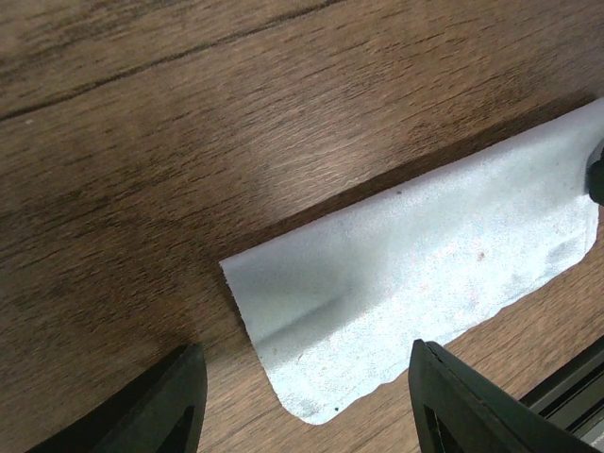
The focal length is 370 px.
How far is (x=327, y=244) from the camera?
0.325 ft

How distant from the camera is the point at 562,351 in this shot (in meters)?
0.171

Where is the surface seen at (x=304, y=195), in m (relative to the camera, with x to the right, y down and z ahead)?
(0.000, -0.009, 0.094)

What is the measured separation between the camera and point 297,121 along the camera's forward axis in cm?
8.7

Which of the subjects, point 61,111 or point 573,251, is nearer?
point 61,111

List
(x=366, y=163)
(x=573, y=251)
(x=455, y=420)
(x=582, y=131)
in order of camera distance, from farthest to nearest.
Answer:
(x=573, y=251) → (x=582, y=131) → (x=366, y=163) → (x=455, y=420)

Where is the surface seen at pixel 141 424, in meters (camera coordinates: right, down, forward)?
(-0.027, 0.032, 0.061)

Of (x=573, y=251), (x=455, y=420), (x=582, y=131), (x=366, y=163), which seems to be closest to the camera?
(x=455, y=420)

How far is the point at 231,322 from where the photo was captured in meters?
0.097

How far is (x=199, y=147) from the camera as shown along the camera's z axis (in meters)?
0.080

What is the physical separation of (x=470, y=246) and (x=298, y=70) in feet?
0.259

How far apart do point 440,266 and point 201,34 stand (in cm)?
9.3

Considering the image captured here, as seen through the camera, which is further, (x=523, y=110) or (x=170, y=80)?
(x=523, y=110)

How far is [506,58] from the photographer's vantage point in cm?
10.5

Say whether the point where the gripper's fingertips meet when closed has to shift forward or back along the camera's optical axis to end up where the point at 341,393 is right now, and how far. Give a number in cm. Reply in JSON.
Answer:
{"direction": "forward", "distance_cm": 2.4}

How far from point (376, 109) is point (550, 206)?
3.21 inches

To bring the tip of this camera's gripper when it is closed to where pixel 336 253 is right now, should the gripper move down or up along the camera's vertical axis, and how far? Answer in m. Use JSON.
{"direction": "up", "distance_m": 0.028}

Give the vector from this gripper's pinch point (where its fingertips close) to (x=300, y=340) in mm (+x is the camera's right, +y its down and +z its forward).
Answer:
(-2, -3, 11)

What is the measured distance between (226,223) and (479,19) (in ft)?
0.282

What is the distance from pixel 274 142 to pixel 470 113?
0.060m

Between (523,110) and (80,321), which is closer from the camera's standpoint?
(80,321)

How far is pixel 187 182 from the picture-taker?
0.082 meters

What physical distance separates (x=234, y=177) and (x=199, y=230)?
15 millimetres

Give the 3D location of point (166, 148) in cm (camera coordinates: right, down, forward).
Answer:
(-2.9, -1.7, 7.8)

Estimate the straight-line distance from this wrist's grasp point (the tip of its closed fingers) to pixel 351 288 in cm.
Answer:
2.5

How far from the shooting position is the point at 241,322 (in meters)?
0.098

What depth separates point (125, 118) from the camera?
2.88 inches
